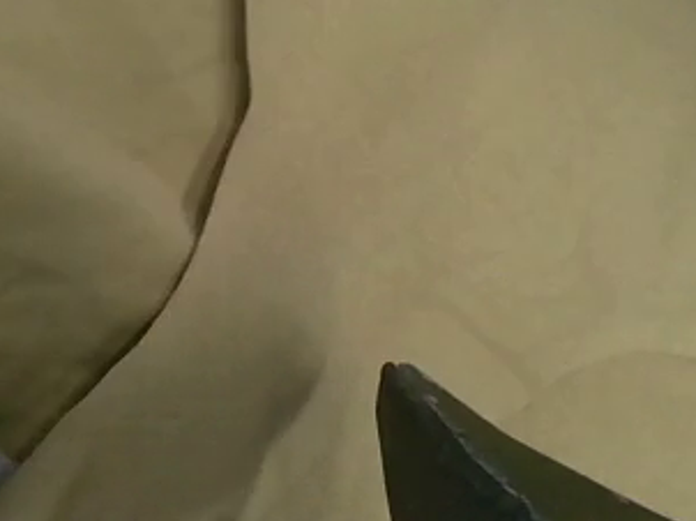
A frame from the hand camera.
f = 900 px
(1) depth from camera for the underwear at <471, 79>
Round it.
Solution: That's 18 cm.
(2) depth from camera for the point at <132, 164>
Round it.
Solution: That's 15 cm.
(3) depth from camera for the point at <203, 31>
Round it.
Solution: That's 15 cm.
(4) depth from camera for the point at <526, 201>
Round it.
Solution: That's 19 cm.
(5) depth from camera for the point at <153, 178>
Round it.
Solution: That's 15 cm.
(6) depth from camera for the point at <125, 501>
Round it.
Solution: That's 16 cm.
